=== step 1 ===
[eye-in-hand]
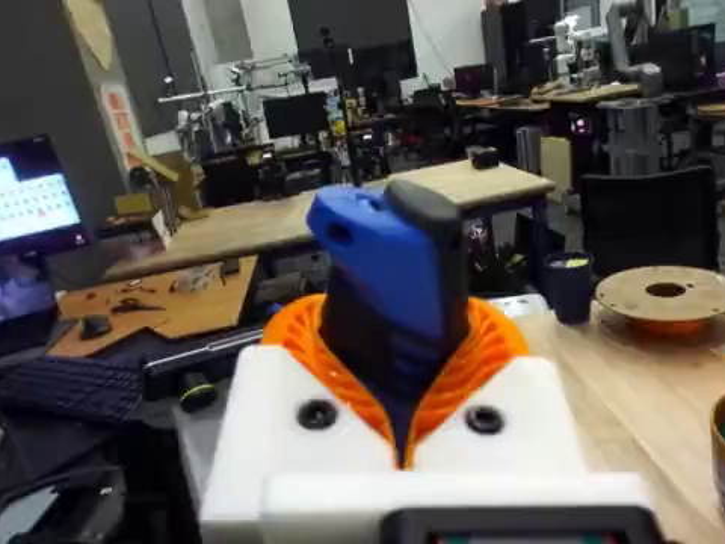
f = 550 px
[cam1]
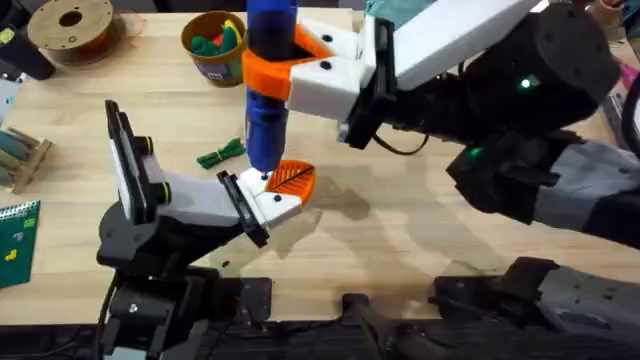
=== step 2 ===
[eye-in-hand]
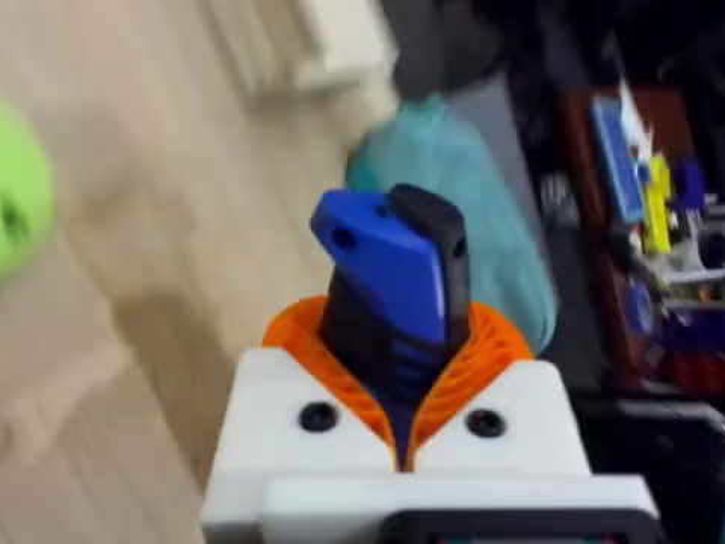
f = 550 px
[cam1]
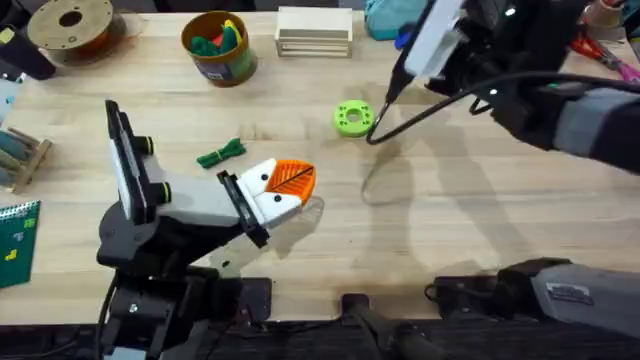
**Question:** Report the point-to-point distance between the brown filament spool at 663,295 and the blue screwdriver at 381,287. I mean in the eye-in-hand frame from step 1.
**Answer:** Roughly 814 mm

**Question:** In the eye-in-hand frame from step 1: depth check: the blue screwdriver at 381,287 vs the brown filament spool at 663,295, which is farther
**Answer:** The brown filament spool

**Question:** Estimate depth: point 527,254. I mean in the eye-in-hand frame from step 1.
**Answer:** Roughly 2653 mm

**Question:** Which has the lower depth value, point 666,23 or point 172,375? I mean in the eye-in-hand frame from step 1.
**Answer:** Point 172,375

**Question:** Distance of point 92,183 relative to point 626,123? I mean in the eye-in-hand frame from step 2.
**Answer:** Roughly 1466 mm

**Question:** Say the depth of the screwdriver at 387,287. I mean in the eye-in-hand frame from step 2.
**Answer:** Roughly 148 mm

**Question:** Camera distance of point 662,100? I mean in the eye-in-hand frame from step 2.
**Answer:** Roughly 2097 mm

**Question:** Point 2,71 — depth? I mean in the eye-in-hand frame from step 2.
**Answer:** Roughly 254 mm

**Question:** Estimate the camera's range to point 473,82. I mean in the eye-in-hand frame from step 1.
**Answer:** Roughly 6241 mm

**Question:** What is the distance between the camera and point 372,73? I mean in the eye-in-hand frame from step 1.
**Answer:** Roughly 6131 mm

